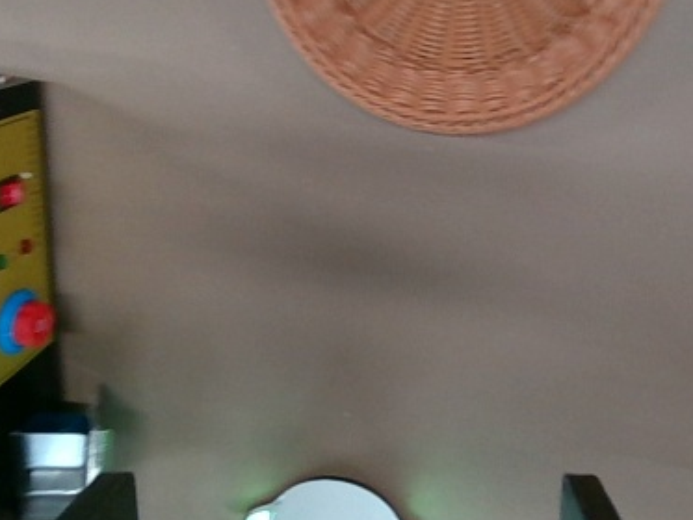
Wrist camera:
which is deeper pixel <283, 95> or pixel <575, 8> Answer: Pixel <283, 95> is further away.
What distance separates pixel <450, 26> from the camera? Answer: Looks like 54.4 cm.
Find the distance between pixel <428, 448> and pixel <575, 8>. Answer: Approximately 42.8 cm.
camera distance: pixel <428, 448> less than pixel <532, 225>? Answer: no
In this picture, how far from the camera is pixel <480, 227>? Answer: Somewhere near 61.2 cm.
Calculate the distance from pixel <283, 95> to pixel <480, 227>. Answer: Estimated: 19.9 cm.
How far away does pixel <378, 203> sit from the point where this was shot? Answer: The depth is 62.4 cm.
